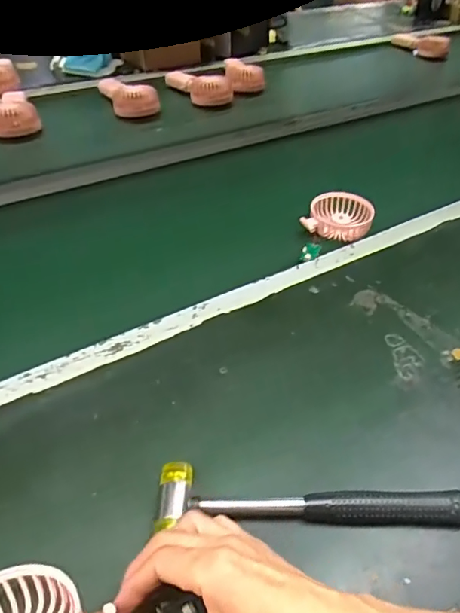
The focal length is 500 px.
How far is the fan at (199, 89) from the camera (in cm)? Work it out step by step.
Opposite edges: (166, 84), (233, 91)
Physical size ≈ 14.8 cm
Size in the image = √((233 - 166)² + (91 - 84)²) = 67 px
Distance from the camera = focal length × physical size / size in the image = 500 × 14.8 / 67 = 110.4 cm
